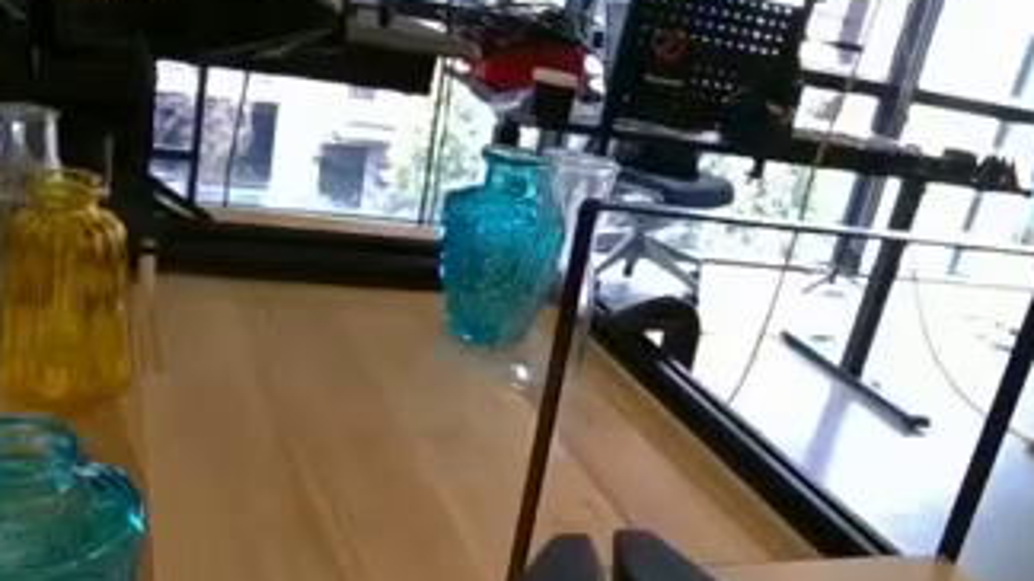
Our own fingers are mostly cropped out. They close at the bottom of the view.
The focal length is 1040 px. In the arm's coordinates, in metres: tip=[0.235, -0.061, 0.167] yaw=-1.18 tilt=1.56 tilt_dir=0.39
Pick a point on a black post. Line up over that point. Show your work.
Black post: pixel (990, 426)
Going straight down, the gripper lands: below the image
Offset right in the image ≈ 0.204 m
Offset up in the image ≈ 0.296 m
Image right, in the arm's axes = (cos(yaw), sin(yaw)) = (cos(-1.18), sin(-1.18)) = (0.381, -0.925)
Image up, in the arm's axes = (-sin(yaw), cos(yaw)) = (0.925, 0.381)
Move = offset right · image right + offset up · image up = 0.204 · (0.381, -0.925) + 0.296 · (0.925, 0.381) = (0.352, -0.076) m
Target = tip + move = (0.235, -0.061) + (0.352, -0.076) = (0.587, -0.137) m
Distance to move = √(0.352² + (-0.076)²) = 0.360 m
Lined up before moving (within 0.02 m)? 0.360 ≥ 0.02, so no
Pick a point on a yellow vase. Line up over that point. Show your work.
Yellow vase: pixel (62, 324)
Going straight down, the gripper lands: below the image
Offset right in the image ≈ -0.203 m
Offset up in the image ≈ 0.380 m
Image right, in the arm's axes = (cos(yaw), sin(yaw)) = (cos(-1.18), sin(-1.18)) = (0.381, -0.925)
Image up, in the arm's axes = (-sin(yaw), cos(yaw)) = (0.925, 0.381)
Move = offset right · image right + offset up · image up = -0.203 · (0.381, -0.925) + 0.380 · (0.925, 0.381) = (0.274, 0.333) m
Target = tip + move = (0.235, -0.061) + (0.274, 0.333) = (0.509, 0.272) m
Distance to move = √(0.274² + 0.333²) = 0.431 m
Lined up before moving (within 0.02 m)? 0.431 ≥ 0.02, so no
